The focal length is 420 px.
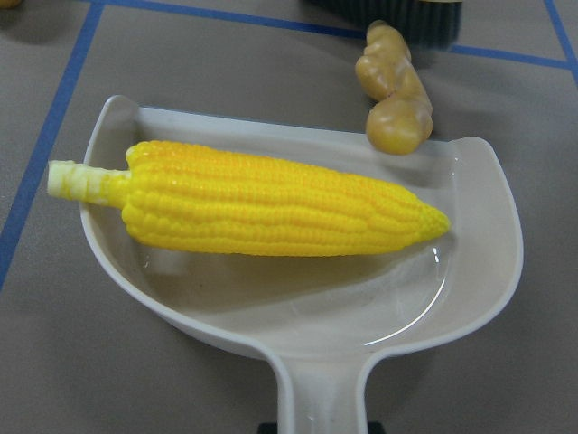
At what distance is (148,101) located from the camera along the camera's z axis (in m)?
0.281

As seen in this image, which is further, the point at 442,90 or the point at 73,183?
the point at 442,90

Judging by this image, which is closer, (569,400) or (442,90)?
(569,400)

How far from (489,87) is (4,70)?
352mm

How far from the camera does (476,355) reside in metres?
0.233

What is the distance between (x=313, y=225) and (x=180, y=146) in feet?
0.240

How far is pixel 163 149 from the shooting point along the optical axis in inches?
7.53

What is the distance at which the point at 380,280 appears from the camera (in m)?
0.240

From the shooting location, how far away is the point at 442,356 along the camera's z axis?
23.0 cm

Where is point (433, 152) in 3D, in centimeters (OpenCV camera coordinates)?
(9.7, -4.6, 28.5)

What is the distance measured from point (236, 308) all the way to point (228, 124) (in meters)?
0.122

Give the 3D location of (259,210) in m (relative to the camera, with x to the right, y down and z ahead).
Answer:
(-0.013, -0.004, 0.188)

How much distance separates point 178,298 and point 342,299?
0.088m

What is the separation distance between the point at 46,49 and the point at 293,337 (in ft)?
0.844

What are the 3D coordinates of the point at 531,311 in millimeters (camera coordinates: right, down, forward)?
(144, 55, 250)

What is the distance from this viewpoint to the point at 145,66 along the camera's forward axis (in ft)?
0.967

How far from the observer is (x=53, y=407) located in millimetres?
194

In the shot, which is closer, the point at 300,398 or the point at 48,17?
the point at 300,398

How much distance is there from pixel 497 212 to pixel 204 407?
19.0 centimetres

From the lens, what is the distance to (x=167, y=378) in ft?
0.676

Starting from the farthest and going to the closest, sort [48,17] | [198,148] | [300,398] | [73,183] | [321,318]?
[48,17] > [321,318] > [198,148] > [73,183] > [300,398]

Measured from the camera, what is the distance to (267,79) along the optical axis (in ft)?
1.001

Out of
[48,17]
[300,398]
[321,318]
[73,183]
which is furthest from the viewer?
[48,17]
